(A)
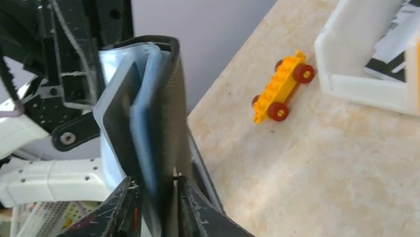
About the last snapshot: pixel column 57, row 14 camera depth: 22 cm
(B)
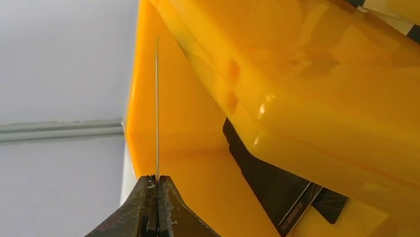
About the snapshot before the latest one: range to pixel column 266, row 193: 45 cm
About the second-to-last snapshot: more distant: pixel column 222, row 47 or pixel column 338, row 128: Pixel column 222, row 47
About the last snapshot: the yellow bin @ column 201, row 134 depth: 25 cm
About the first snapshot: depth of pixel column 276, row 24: 64 cm
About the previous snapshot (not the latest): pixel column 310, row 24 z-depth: 56 cm
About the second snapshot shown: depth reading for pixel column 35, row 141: 68 cm
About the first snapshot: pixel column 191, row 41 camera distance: 74 cm
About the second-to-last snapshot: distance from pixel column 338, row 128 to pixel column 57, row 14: 34 cm
